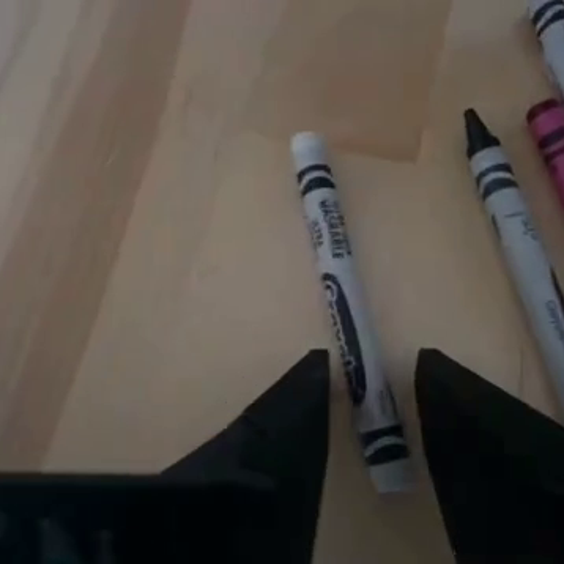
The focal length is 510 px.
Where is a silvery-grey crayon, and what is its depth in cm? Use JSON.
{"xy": [378, 419], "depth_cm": 9.8}
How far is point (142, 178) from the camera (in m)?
0.116
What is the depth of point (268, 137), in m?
0.118
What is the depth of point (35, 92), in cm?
12.4
